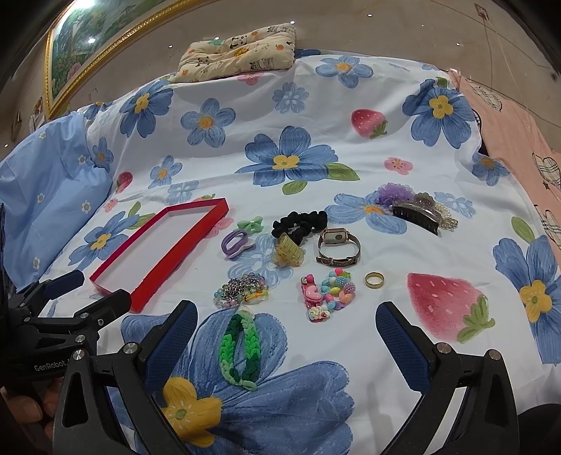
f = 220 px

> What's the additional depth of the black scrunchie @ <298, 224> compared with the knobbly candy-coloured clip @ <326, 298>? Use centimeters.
12.3
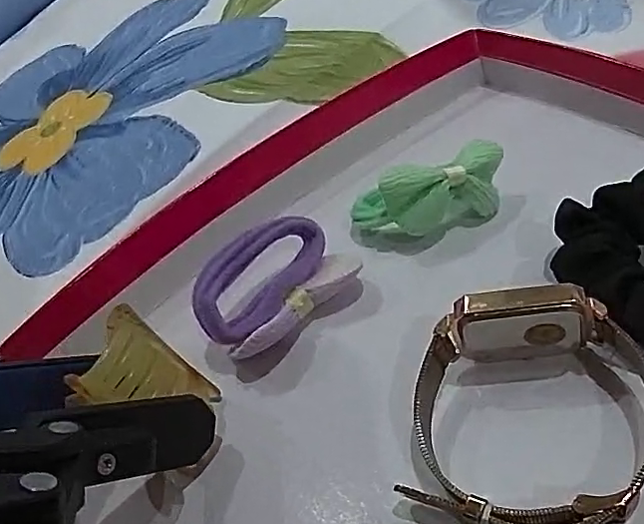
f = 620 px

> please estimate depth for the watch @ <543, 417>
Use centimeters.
13.9
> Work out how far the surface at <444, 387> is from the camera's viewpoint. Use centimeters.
15.3
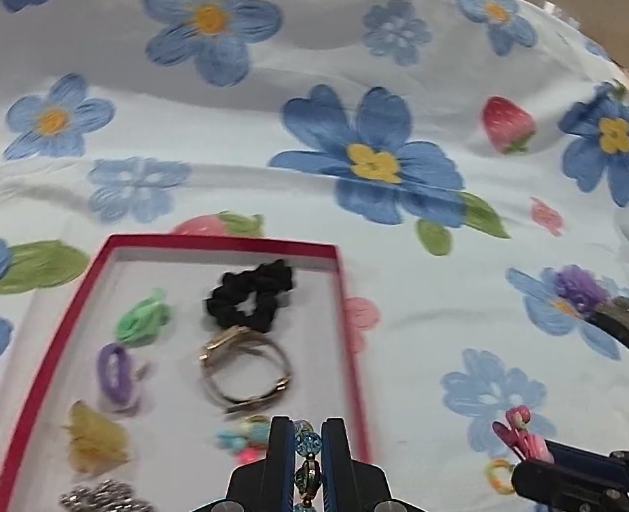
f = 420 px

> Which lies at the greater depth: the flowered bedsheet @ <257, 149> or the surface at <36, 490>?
flowered bedsheet @ <257, 149>
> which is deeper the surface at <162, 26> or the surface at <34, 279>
surface at <162, 26>
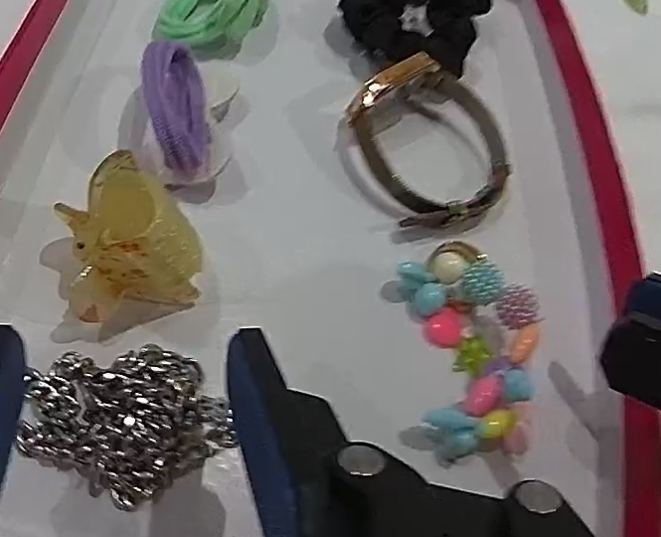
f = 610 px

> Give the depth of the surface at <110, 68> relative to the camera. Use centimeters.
18.8
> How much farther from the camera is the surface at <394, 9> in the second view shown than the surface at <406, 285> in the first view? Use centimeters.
10.8
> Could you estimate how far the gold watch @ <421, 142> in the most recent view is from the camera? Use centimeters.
22.2
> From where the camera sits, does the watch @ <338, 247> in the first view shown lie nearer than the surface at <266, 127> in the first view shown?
yep
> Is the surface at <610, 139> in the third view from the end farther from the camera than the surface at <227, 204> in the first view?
nope
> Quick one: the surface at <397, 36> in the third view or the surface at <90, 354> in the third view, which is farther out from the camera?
surface at <397, 36> in the third view
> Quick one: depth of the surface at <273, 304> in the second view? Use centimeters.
18.2
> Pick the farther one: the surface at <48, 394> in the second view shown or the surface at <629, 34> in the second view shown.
surface at <629, 34> in the second view shown
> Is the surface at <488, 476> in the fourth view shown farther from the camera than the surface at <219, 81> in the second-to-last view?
nope
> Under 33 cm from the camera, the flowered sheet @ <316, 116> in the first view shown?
nope
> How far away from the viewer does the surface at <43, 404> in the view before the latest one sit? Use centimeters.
22.2
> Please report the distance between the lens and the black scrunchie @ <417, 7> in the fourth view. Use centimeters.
23.7
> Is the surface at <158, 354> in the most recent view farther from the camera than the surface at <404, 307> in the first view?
nope
